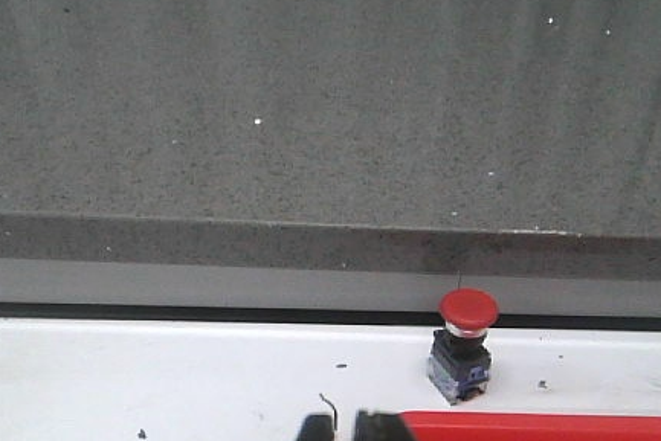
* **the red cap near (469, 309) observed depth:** 491 mm
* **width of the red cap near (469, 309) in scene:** 38 mm
